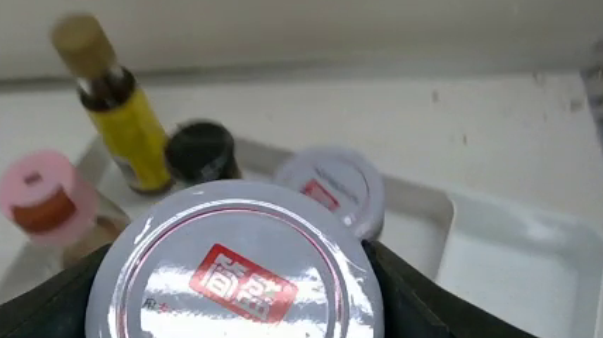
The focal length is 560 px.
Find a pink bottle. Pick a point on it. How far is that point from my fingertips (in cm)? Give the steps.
Where the fingertips would meet: at (243, 255), depth ≈ 14.9 cm
Pink bottle: at (45, 196), depth ≈ 30.3 cm
Forward = object depth - fingertip depth = 30.3 - 14.9 = 15.4 cm
Right of the fingertips ≈ -11.3 cm
Down from the fingertips ≈ -1.2 cm
Straight-line distance = √(forward² + right² + down²) = √(15.4² + (-11.3)² + (-1.2)²) = 19.1 cm
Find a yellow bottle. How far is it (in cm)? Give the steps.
Position in the image: (117, 107)
Edge pixels: (90, 118), (141, 88)
Size in pixels = √((141 - 90)² + (118 - 88)²) = 59 px
Actual size ≈ 3.6 cm
Distance from the camera = focal length × actual size / size in pixels = 560 × 3.6 / 59 = 34.2 cm
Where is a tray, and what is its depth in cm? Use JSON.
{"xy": [529, 264], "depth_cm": 35.2}
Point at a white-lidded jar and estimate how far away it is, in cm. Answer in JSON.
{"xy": [234, 318], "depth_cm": 10.7}
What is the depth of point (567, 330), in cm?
32.5
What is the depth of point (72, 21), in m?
0.307
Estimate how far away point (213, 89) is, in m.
0.474
